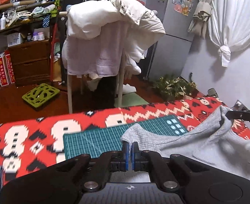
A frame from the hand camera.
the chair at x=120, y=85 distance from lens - 85 centimetres
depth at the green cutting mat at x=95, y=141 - 26 centimetres
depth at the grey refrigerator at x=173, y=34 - 130 centimetres
